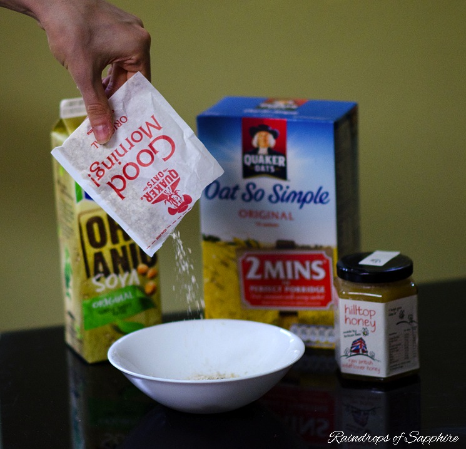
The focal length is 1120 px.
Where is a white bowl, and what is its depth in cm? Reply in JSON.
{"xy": [206, 362], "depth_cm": 94.6}
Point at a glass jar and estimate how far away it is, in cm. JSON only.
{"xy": [376, 316], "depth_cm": 90.1}
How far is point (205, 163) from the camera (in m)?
0.883
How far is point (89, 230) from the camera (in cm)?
97.9
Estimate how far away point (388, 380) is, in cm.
92.1
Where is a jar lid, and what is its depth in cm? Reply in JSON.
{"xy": [374, 267], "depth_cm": 90.8}
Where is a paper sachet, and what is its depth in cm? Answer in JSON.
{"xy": [141, 165], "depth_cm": 87.9}
